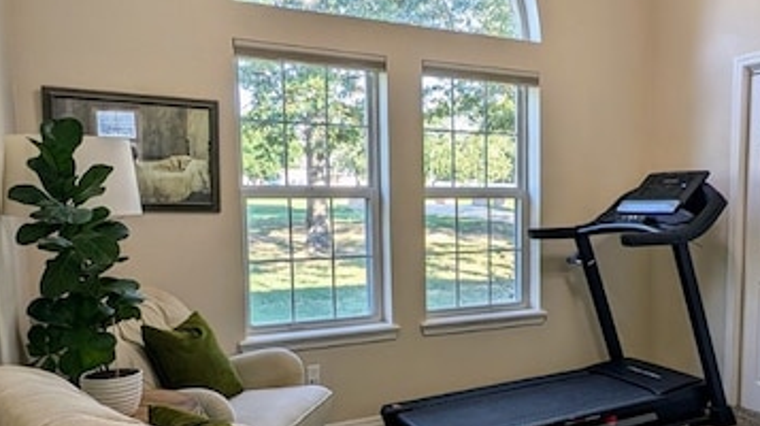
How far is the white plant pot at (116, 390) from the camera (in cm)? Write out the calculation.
Opposite edges: (79, 388), (144, 388)
Real size ≈ 21.3 cm
Apparent size = 144 - 79 = 65 px
Focal length ≈ 690 px
Distance = focal length * real size / apparent size = 690 * 21.3 / 65 = 226.1 cm
